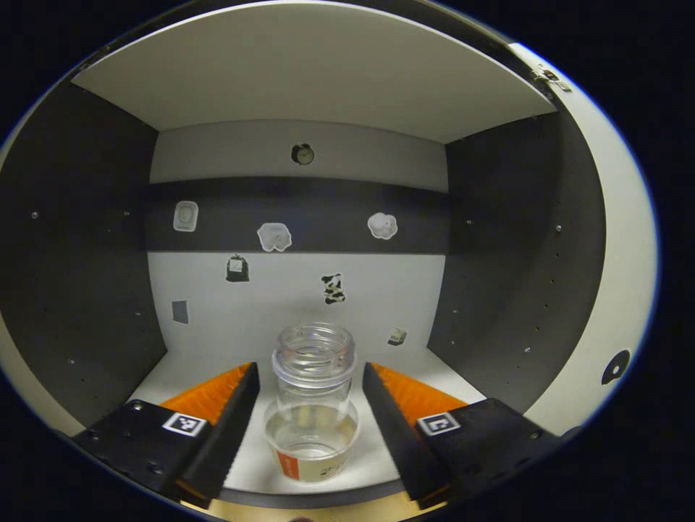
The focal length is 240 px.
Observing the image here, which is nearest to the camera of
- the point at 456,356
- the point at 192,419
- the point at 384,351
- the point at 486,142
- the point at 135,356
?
the point at 192,419

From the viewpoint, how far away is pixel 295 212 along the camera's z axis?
0.302 m

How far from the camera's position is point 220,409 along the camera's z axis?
8.3 centimetres

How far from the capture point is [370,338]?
36.2 centimetres

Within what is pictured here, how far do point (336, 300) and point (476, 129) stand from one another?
370 millimetres

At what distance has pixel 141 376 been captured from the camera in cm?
18.7

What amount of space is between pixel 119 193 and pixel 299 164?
0.825ft

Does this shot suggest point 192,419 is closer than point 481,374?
Yes

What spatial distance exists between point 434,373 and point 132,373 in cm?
44.9

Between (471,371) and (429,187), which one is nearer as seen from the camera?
(471,371)

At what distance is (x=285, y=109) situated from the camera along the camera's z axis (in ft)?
0.805

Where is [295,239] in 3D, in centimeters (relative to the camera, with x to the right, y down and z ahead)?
(-7.0, -3.3, 30.9)

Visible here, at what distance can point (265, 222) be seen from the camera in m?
0.296

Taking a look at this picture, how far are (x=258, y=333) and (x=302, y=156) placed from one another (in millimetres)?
304

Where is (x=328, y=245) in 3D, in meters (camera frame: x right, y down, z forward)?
(-0.026, -0.025, 0.320)

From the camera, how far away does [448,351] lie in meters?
0.339

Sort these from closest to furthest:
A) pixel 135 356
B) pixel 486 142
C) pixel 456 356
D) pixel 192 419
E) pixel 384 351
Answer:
pixel 192 419 → pixel 135 356 → pixel 486 142 → pixel 456 356 → pixel 384 351

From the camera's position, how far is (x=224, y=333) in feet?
1.012

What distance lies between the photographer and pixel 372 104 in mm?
235

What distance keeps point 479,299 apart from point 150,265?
494mm

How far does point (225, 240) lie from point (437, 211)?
1.074ft

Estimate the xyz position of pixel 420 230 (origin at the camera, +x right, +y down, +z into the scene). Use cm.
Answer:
(11.6, -5.3, 34.8)
